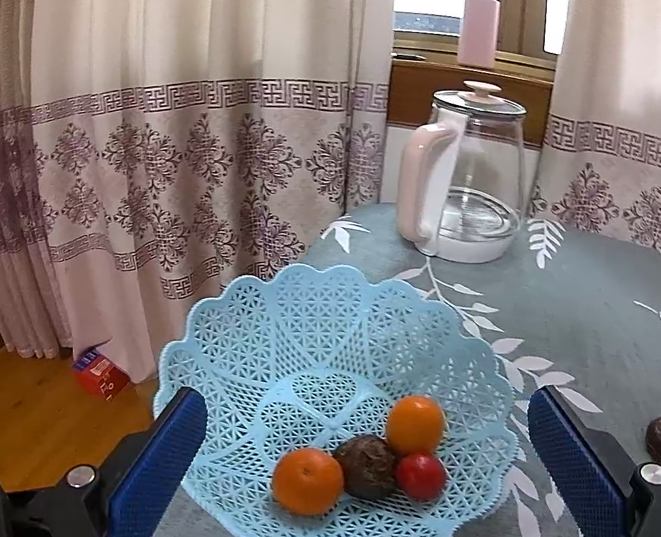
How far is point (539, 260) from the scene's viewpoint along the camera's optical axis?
1.530 feet

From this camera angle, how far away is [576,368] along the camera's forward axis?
30.2cm

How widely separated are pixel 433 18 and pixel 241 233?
0.59 meters

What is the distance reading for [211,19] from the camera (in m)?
0.57

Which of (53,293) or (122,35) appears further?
(53,293)

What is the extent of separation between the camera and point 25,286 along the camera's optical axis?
1.09 meters

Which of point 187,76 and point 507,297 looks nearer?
point 507,297

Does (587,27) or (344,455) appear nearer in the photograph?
(344,455)

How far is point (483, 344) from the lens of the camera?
263 mm

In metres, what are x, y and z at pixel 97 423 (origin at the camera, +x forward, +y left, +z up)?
(1.041, 0.742, -0.475)

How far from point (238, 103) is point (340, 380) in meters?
0.56

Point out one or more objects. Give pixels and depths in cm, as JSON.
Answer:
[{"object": "wrinkled dark brown fruit", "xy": [367, 466], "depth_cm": 21.1}, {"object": "lacy pale-blue plastic basket", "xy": [303, 322], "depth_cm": 30.6}]

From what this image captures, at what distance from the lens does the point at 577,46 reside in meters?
0.43

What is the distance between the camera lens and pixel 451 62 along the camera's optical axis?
60.4 centimetres

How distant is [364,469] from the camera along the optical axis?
21.0cm

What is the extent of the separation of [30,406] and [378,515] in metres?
1.41

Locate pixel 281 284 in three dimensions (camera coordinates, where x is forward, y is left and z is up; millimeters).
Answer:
(299, 37, -12)

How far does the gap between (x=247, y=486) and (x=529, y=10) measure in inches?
33.49
